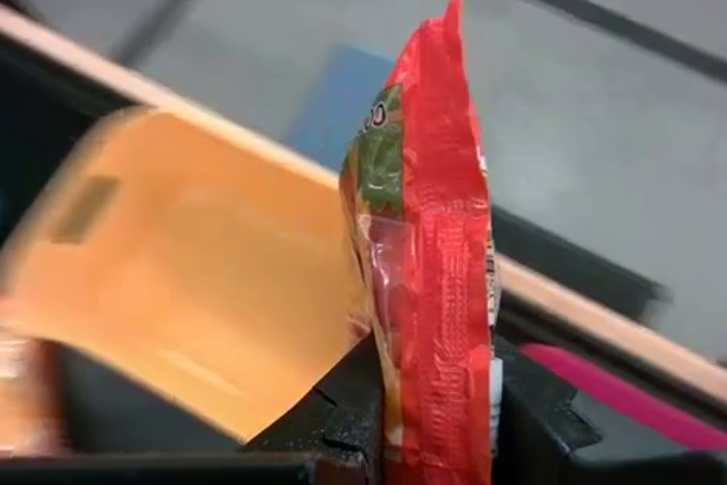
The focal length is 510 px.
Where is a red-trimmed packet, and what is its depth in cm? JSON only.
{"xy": [414, 179], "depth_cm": 7.3}
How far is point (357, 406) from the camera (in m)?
0.070
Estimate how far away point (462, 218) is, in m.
0.071
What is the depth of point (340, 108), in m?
1.198
